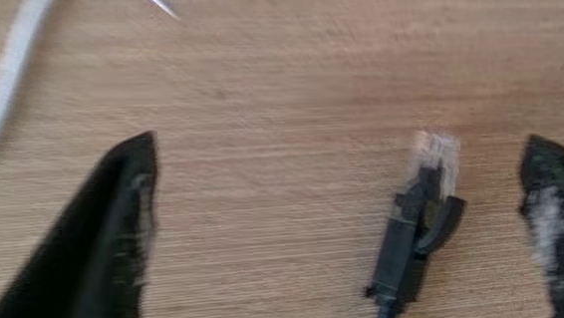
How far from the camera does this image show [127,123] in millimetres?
150

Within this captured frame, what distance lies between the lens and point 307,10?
0.517 ft

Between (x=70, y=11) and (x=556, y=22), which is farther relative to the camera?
(x=556, y=22)

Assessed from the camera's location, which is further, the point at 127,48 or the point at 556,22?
the point at 556,22

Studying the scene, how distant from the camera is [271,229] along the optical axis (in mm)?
156

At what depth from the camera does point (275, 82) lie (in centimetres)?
15.6

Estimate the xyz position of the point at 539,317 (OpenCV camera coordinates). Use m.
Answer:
(0.070, 0.043, 0.174)

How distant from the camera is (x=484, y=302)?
0.561 ft

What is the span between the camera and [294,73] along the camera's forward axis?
0.515 feet

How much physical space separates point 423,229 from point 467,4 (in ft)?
0.194

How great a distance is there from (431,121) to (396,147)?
12mm

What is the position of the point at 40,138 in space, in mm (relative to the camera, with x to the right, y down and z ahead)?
(-55, -5, 146)

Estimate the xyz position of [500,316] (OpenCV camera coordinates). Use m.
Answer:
(0.059, 0.042, 0.172)

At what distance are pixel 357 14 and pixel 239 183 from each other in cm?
5.1

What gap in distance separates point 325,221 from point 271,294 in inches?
0.87

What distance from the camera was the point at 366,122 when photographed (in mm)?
161

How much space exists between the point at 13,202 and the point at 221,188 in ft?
0.155

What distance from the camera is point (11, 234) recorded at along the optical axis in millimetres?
145

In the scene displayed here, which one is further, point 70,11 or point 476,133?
point 476,133

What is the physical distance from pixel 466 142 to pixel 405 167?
0.062 ft

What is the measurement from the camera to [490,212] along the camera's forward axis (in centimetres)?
17.1
